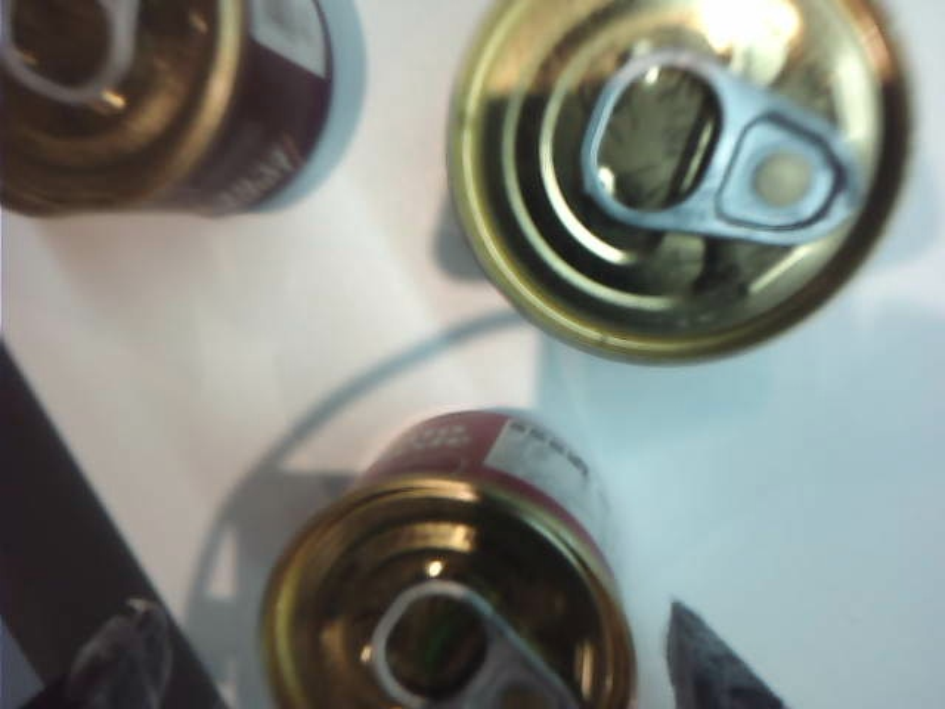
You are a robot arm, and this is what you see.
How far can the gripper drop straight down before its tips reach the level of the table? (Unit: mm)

The tips are 38 mm up.

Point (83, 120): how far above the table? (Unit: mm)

It's 38 mm up.

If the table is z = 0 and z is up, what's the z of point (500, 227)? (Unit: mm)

It's 36 mm up.

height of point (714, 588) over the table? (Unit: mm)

Its height is 0 mm.

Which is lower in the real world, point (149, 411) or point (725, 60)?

Point (149, 411) is lower.

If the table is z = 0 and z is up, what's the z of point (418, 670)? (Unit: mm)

Its height is 36 mm.

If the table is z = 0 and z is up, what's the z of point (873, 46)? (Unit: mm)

Its height is 34 mm.

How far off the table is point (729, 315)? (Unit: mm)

It's 36 mm up.

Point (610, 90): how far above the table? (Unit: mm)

Its height is 35 mm.

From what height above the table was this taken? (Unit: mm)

The camera is at 123 mm.

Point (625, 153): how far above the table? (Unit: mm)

It's 35 mm up.

